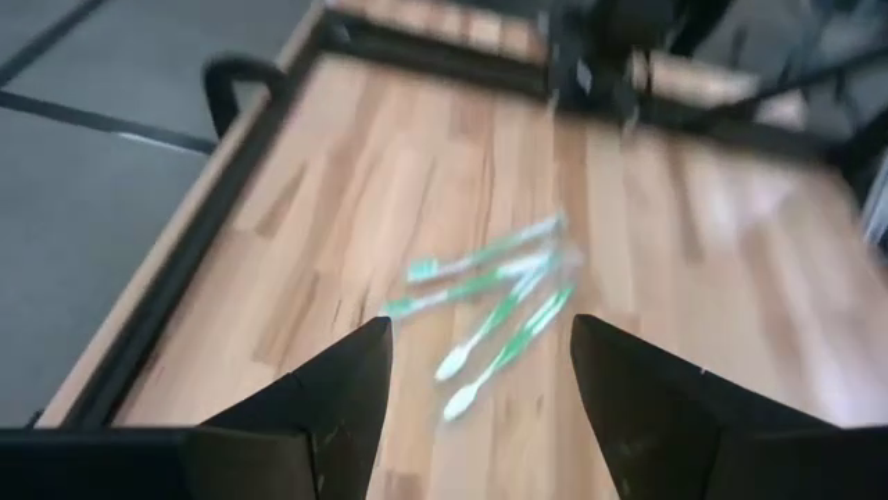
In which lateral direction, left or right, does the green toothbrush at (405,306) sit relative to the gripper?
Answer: left
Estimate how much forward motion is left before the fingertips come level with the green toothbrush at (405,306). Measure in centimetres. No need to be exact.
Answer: 27 cm
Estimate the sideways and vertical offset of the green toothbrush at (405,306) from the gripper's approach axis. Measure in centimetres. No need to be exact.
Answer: 5 cm left, 13 cm down
